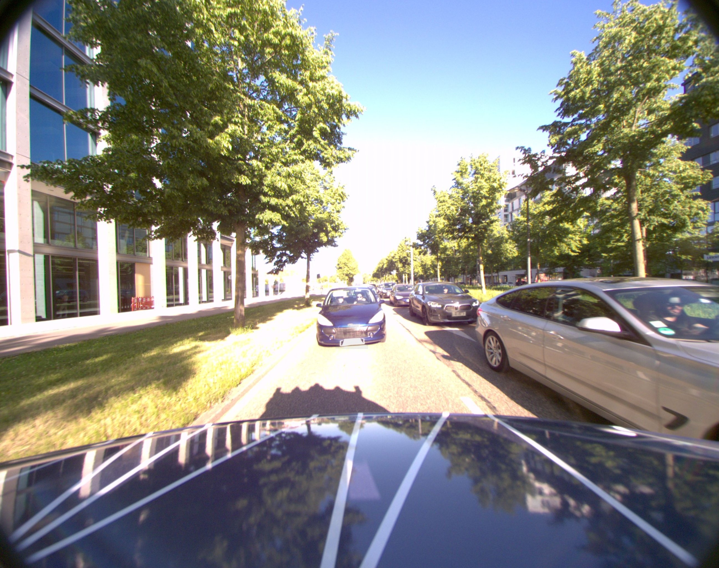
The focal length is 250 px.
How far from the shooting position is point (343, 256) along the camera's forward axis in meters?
57.1

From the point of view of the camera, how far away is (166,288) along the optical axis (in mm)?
18709

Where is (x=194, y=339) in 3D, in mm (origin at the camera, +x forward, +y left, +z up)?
(8008, 5281, -1679)

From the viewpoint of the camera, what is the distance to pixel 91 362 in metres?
5.80

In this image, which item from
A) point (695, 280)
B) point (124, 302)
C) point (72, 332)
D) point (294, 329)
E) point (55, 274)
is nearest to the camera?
point (294, 329)

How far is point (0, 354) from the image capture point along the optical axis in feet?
22.0

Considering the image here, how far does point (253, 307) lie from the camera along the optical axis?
20118 mm

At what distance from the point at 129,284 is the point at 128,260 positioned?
5.75ft

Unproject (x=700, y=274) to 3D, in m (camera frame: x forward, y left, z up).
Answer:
(35.60, -47.86, 1.67)

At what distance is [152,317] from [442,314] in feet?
49.9

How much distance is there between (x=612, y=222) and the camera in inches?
745

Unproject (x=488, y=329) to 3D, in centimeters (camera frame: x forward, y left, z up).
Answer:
(422, -213, -71)

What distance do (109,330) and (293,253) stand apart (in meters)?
8.96

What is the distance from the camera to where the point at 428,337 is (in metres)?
7.39

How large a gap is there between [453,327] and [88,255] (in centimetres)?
2077

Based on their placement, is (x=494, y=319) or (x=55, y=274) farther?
(x=55, y=274)

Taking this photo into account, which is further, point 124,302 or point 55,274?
point 124,302

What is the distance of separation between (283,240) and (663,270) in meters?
55.7

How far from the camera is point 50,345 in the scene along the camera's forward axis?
25.3 feet

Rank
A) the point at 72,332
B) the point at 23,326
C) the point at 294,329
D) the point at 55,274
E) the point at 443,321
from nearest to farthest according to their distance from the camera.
the point at 443,321 < the point at 294,329 < the point at 72,332 < the point at 23,326 < the point at 55,274

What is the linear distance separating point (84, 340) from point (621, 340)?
1310 centimetres

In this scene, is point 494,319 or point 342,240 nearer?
point 494,319

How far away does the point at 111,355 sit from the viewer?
6192 mm
